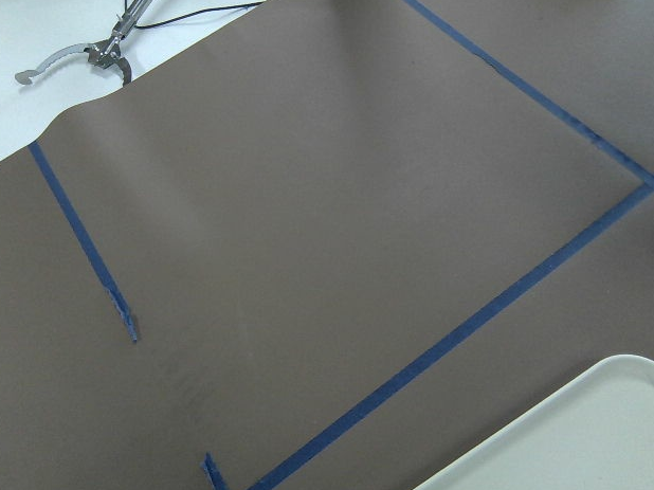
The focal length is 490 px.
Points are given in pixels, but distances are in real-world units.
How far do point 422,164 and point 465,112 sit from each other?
0.217ft

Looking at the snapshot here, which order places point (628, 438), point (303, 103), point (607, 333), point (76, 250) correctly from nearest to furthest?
1. point (628, 438)
2. point (607, 333)
3. point (76, 250)
4. point (303, 103)

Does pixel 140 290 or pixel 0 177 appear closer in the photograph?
pixel 140 290

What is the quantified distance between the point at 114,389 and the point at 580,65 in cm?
48.2

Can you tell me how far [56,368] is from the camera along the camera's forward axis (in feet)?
1.261

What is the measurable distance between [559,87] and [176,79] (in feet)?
1.203

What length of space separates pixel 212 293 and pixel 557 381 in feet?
0.860

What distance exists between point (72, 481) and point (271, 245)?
225mm

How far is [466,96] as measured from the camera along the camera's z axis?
44.8cm

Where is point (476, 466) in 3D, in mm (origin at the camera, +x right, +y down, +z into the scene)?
(97, 143, 317)

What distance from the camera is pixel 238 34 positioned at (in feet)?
1.708

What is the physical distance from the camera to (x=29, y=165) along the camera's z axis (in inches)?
18.86

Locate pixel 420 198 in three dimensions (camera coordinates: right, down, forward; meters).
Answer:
(0.078, -0.039, 0.409)

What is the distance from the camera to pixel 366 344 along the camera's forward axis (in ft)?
1.190

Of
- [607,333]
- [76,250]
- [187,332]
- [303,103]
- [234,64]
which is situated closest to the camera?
[607,333]

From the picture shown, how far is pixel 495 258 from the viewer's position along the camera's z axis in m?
0.379

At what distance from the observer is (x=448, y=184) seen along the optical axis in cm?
41.2

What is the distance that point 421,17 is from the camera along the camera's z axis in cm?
49.8

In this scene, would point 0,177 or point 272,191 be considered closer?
point 272,191

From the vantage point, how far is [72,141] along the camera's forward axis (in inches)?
19.09

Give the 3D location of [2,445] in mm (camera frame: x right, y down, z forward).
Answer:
(-243, 150, 363)

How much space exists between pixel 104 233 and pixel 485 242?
324mm

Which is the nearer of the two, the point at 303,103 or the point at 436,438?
the point at 436,438
